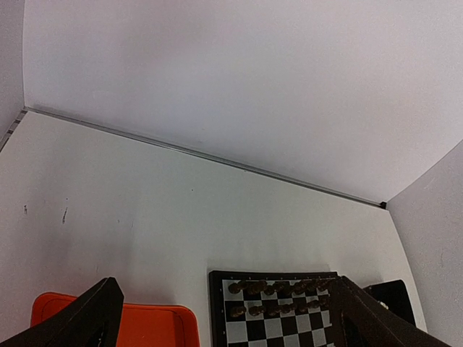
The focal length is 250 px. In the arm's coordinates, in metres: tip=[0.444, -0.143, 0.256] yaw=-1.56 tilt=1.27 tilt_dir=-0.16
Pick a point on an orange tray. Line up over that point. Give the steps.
Orange tray: pixel (147, 325)
Going straight down, the gripper lands at: (133, 334)
Offset right in the picture: about 0.016 m
Offset up in the picture: about 0.015 m
Picture right, in the arm's axes = (cos(yaw), sin(yaw)) = (cos(-1.56), sin(-1.56)) = (0.011, -1.000)
Picture up, in the arm's axes = (-sin(yaw), cos(yaw)) = (1.000, 0.011)
Move = offset right * picture right + offset up * picture up = 0.016 * (0.011, -1.000) + 0.015 * (1.000, 0.011) = (0.015, -0.016) m
Goal = tip + move = (0.444, -0.143) + (0.015, -0.016) = (0.459, -0.159) m
Length of the move = sqrt(0.015^2 + (-0.016)^2) = 0.022 m
Lined up to begin with (within 0.02 m)? 0.022 >= 0.02, so no
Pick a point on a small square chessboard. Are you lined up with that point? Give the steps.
Small square chessboard: pixel (296, 328)
Going straight down, the gripper lands at: (133, 334)
Offset right in the picture: about 0.249 m
Offset up in the picture: about 0.023 m
Picture right, in the arm's axes = (cos(yaw), sin(yaw)) = (cos(-1.56), sin(-1.56)) = (0.011, -1.000)
Picture up, in the arm's axes = (-sin(yaw), cos(yaw)) = (1.000, 0.011)
Move = offset right * picture right + offset up * picture up = 0.249 * (0.011, -1.000) + 0.023 * (1.000, 0.011) = (0.026, -0.249) m
Goal = tip + move = (0.444, -0.143) + (0.026, -0.249) = (0.470, -0.392) m
Length of the move = sqrt(0.026^2 + (-0.249)^2) = 0.250 m
Lined up (within 0.02 m)? 0.250 >= 0.02, so no
